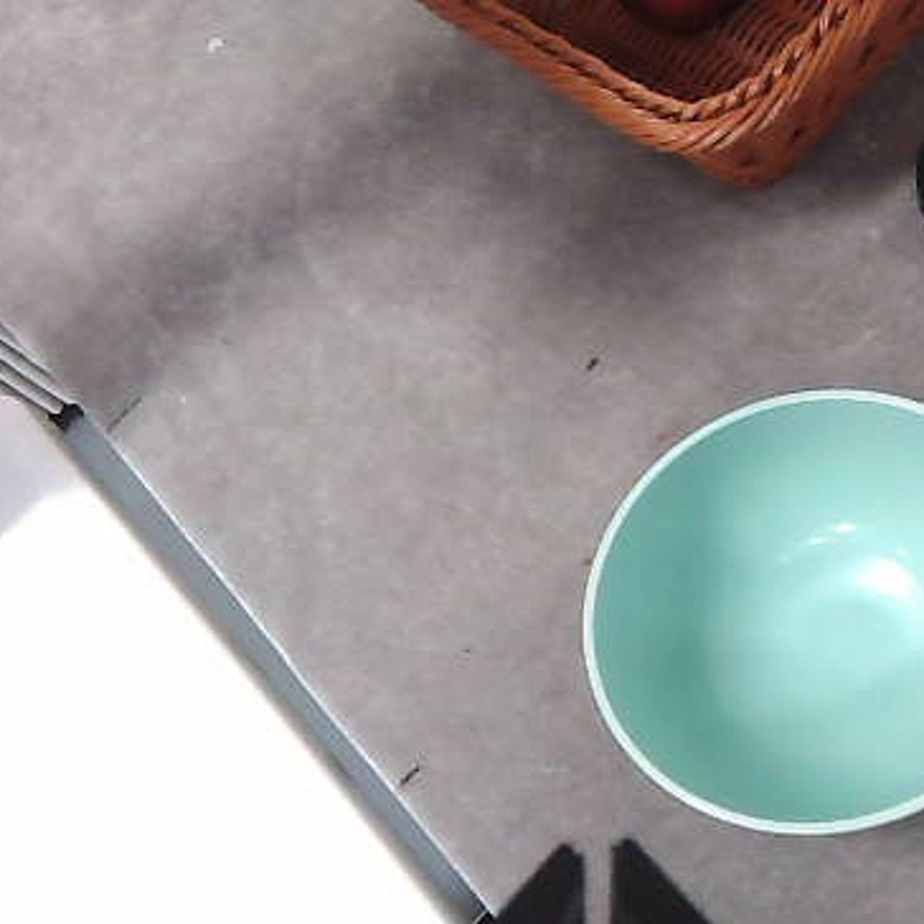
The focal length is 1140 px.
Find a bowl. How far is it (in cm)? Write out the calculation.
Location: (821, 607)
Endpoints: (822, 392), (822, 831)
Span in pixels = 831 - 392 = 439 px
True span ≈ 12.1 cm
Distance = focal length · true span / span in pixels = 1140 · 12.1 / 439 = 31.4 cm
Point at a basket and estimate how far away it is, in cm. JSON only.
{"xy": [742, 95], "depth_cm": 34.5}
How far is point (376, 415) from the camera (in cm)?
43.3
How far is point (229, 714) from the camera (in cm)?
40.6
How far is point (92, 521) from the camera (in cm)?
46.3
